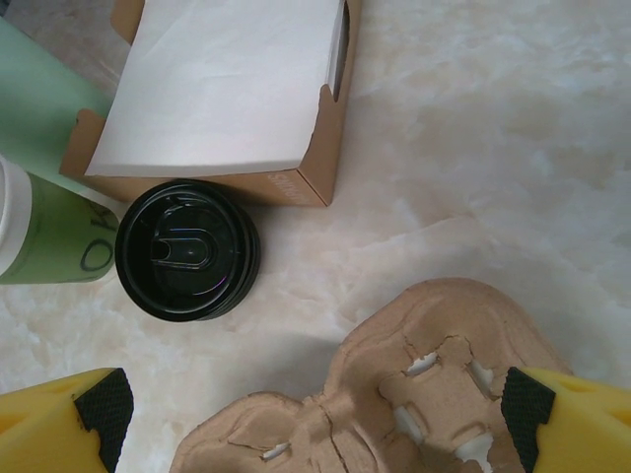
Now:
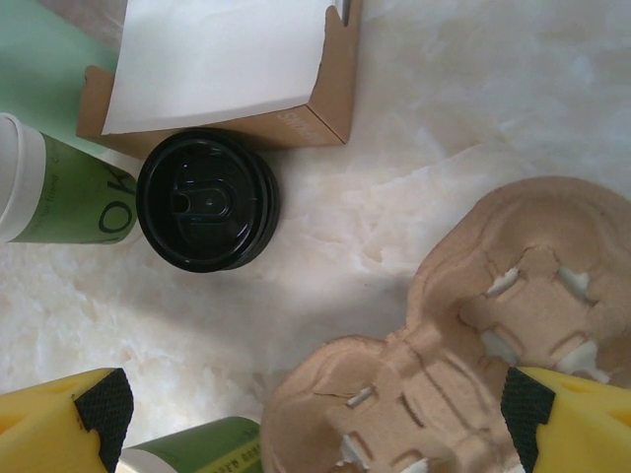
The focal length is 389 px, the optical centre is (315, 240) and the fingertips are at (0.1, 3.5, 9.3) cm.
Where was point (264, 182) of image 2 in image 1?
[248, 237]
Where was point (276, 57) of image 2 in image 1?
[270, 122]
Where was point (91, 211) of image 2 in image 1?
[74, 249]
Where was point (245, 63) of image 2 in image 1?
[240, 124]
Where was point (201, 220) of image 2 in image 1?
[179, 268]
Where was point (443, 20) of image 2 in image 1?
[422, 105]
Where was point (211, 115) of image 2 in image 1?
[202, 168]
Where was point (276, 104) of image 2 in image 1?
[268, 165]
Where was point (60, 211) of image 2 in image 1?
[45, 248]
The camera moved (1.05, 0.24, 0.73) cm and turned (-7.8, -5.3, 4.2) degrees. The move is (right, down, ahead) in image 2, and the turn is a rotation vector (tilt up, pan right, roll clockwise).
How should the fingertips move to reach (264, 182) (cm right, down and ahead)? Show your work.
Same point in image 1: (248, 237)
Lens distortion: small
Corrected for the turn = (248, 237) rotated by (7.8, 5.3, -4.2) degrees = (282, 188)
Parallax in x = 282 - 264 = 18 px
Pixels from centre = 282 - 315 = -33 px
Depth = (focal length * move right - pixels from centre * move ahead) / parallax = (389 * 1.05 - (-33) * 0.73) / 18 = (408.45 - (-24.09)) / 18 = 432.54 / 18 = 24.0 cm
Right of the camera = (x - centre x) * depth / focal length = (264 - 315) * 24.0 / 389 = -3.1 cm
Down from the camera = (y - centre y) * depth / focal length = (182 - 240) * 24.0 / 389 = -3.6 cm
Offset = (right, down, depth) - fingertips = (-3.1, -3.6, 24.0) - (0.1, 3.5, 9.3) = (-3.2, -7.1, 14.7) cm
If I closed now, would that point be between the fingertips? no
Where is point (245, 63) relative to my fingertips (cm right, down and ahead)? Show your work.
Same point in image 1: (240, 124)
Lens distortion: small
Corrected for the turn = (240, 124) rotated by (7.8, 5.3, -4.2) degrees = (263, 71)
Parallax in x = 263 - 245 = 18 px
Pixels from centre = 263 - 315 = -52 px
Depth = (focal length * move right - pixels from centre * move ahead) / parallax = (389 * 1.05 - (-52) * 0.73) / 18 = (408.45 - (-37.96)) / 18 = 446.41 / 18 = 24.8 cm
Right of the camera = (x - centre x) * depth / focal length = (245 - 315) * 24.8 / 389 = -4.5 cm
Down from the camera = (y - centre y) * depth / focal length = (63 - 240) * 24.8 / 389 = -11.3 cm
Offset = (right, down, depth) - fingertips = (-4.5, -11.3, 24.8) - (0.1, 3.5, 9.3) = (-4.6, -14.8, 15.5) cm
If I closed now, would that point be between the fingertips? no
